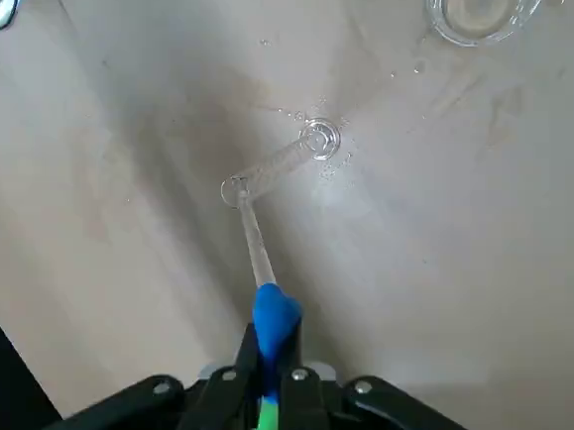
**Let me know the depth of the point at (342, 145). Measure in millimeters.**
541 millimeters

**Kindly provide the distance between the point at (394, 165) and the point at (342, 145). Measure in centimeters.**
7.8 centimeters

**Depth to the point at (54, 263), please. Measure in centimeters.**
93.3 centimeters

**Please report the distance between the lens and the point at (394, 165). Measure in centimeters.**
52.3 centimeters

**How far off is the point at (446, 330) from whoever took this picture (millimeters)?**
584 millimeters

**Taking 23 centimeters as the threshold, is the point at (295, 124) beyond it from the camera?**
Yes

